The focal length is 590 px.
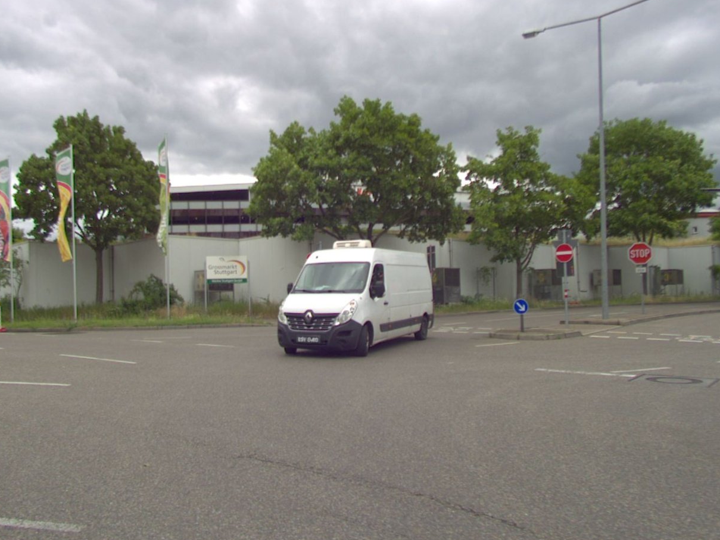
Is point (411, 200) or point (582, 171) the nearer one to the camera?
point (411, 200)

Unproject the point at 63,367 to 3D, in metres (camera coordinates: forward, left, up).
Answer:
(10.88, 5.74, -1.82)

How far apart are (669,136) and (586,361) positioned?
38.6 meters

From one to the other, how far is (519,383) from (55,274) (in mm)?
31236

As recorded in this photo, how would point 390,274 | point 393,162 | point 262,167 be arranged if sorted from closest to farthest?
point 390,274 → point 262,167 → point 393,162

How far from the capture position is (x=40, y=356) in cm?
1269

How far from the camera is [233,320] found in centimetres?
2379

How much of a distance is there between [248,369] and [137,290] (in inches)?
837

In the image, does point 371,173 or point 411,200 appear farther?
point 411,200

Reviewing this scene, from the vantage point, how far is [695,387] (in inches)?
324

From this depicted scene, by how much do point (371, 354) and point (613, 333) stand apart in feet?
27.9

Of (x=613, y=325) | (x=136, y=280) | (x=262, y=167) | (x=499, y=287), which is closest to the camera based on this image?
(x=613, y=325)

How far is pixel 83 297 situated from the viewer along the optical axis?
1337 inches

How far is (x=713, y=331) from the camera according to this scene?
18655 millimetres

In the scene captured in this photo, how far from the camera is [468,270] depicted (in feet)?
132

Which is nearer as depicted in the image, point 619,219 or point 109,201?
point 109,201

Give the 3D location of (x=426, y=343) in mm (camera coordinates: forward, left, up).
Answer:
(15516, -1674, -1827)

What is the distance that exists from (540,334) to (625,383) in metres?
7.66

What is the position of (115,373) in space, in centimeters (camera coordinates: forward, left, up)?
(989, 425, -175)

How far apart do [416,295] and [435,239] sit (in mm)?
22929

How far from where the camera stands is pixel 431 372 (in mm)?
10058

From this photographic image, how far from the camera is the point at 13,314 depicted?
3050 cm

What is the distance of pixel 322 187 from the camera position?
89.0 feet
